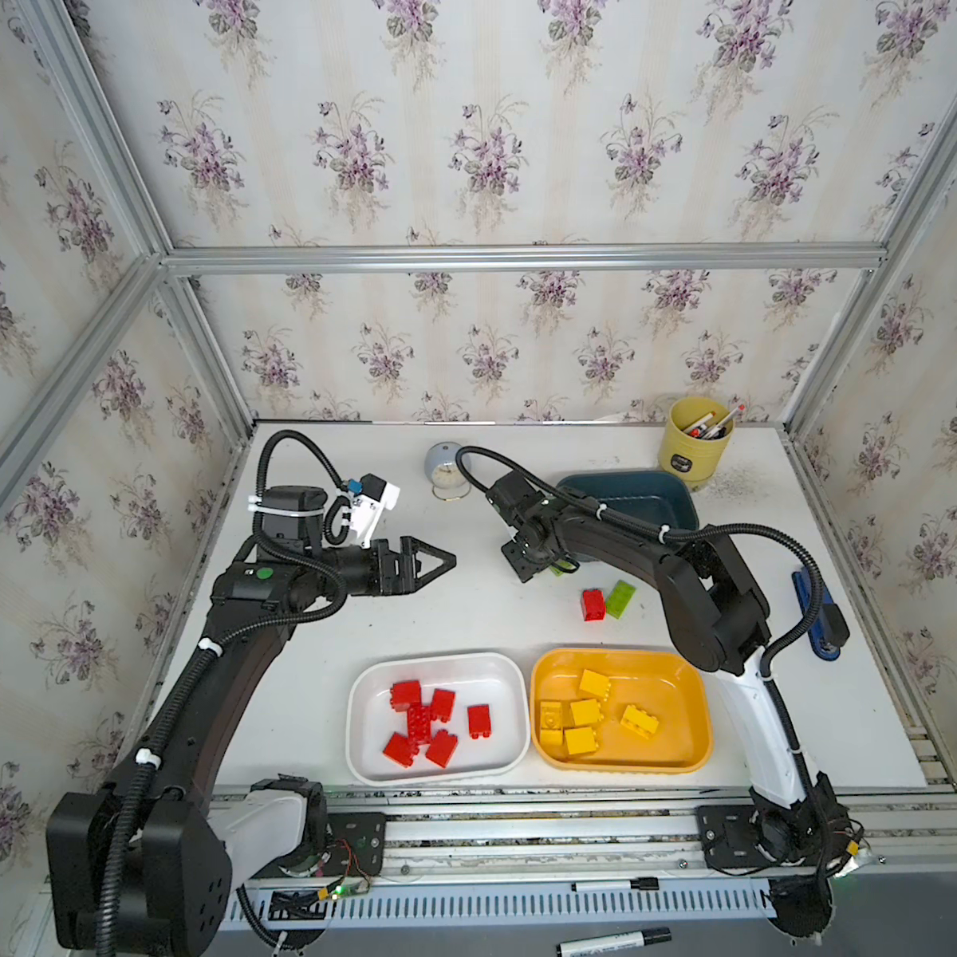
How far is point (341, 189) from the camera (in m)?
0.952
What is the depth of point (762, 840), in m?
0.725
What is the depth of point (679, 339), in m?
1.150
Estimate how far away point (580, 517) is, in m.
0.715
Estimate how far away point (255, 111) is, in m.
0.863
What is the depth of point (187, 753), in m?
0.421
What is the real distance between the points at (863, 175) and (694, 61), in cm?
33.1
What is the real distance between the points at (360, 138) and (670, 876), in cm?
112.4
